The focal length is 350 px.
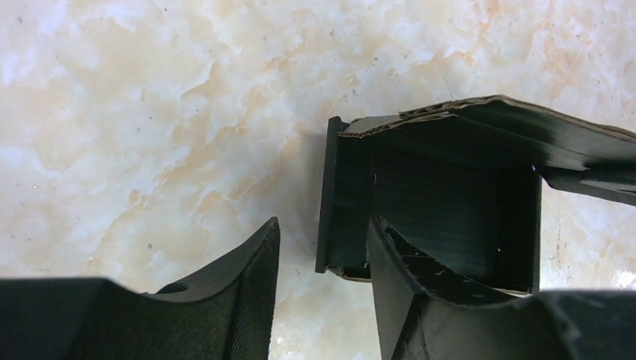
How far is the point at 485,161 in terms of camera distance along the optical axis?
0.185 m

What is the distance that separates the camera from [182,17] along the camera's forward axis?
18.7 cm

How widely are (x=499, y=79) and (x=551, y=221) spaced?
0.365 ft

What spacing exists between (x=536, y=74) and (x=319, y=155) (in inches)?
7.39

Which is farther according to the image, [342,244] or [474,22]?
[474,22]

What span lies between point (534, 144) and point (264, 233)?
0.346 ft

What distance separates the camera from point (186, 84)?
18.5 centimetres

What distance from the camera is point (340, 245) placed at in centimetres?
17.3

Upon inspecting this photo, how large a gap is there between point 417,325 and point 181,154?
0.152m

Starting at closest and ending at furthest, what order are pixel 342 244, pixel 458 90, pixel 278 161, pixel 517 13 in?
pixel 342 244
pixel 278 161
pixel 458 90
pixel 517 13

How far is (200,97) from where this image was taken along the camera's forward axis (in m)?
0.186

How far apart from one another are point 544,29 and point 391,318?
28.3cm

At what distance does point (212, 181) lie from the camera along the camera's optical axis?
0.184m

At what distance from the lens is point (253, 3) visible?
0.199 metres

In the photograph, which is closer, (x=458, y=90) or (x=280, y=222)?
(x=280, y=222)

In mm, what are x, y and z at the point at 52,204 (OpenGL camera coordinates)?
(-125, -11, -163)

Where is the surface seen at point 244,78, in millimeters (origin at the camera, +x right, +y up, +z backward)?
(-41, 57, -194)

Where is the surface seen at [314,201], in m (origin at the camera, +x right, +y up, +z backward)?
(-0.002, -0.012, -0.199)

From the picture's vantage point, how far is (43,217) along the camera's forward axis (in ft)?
0.529

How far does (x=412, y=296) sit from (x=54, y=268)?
16.9 centimetres

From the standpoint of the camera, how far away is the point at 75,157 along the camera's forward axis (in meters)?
0.167

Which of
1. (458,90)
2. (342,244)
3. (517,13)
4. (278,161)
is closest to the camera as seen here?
(342,244)

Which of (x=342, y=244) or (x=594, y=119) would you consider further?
(x=594, y=119)
